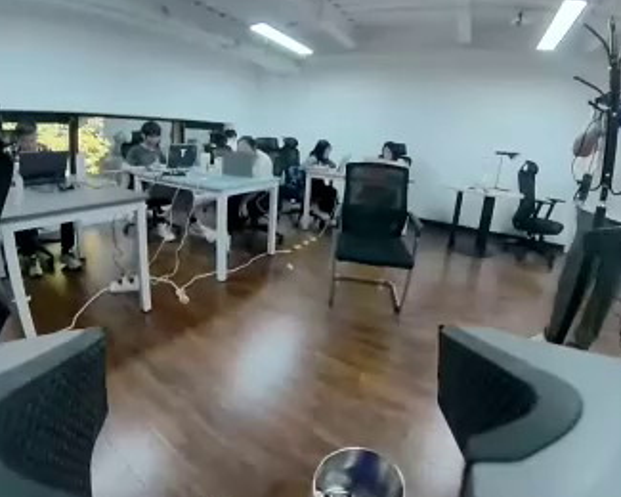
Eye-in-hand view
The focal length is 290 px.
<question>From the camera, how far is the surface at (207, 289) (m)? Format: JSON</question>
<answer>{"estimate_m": 2.027}</answer>
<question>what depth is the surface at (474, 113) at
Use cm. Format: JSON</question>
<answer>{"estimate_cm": 344.1}</answer>
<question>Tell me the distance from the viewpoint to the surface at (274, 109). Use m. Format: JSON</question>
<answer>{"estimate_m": 4.773}</answer>
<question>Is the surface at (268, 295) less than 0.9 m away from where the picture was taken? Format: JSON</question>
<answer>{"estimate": false}</answer>
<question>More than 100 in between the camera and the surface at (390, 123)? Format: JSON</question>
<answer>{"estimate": true}</answer>
